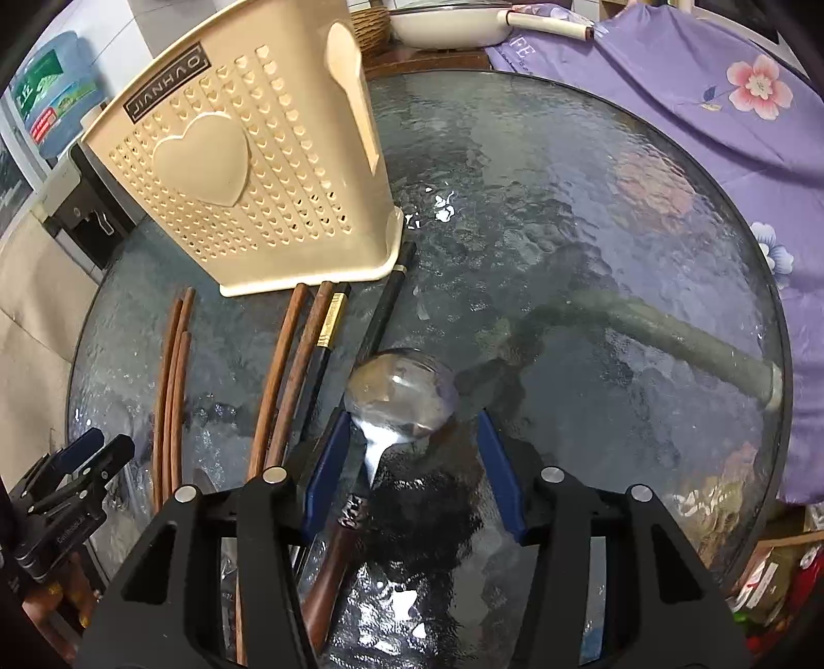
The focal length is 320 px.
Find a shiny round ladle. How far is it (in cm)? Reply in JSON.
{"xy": [401, 395], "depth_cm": 11.4}
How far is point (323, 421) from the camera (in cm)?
14.2
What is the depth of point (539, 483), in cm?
7.2
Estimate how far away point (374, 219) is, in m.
0.149
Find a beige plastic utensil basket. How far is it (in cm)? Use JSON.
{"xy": [244, 140], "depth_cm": 9.6}
